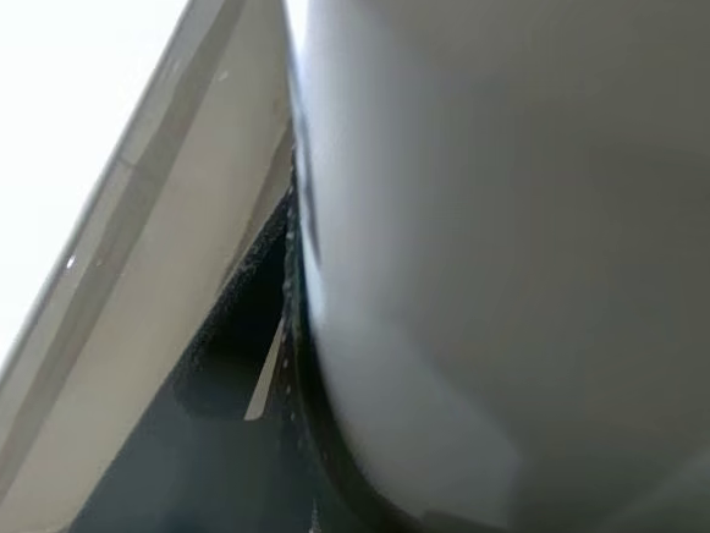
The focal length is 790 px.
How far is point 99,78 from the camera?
0.249 metres

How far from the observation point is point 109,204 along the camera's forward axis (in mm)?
264

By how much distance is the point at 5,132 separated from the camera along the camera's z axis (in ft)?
0.816

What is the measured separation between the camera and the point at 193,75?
29.2cm

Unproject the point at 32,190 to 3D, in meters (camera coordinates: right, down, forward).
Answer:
(-0.098, -0.024, 0.247)

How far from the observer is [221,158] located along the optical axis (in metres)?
0.535

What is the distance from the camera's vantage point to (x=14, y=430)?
0.966 feet

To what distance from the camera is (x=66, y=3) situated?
25.1cm

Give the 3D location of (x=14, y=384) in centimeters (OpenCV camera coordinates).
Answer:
(-10.7, 3.7, 25.9)

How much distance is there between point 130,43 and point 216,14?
0.147 feet

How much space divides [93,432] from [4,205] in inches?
10.10

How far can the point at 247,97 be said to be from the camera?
54.1 centimetres

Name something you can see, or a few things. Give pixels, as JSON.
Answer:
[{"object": "bottle", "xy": [661, 199]}]

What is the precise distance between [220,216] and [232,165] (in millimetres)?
42
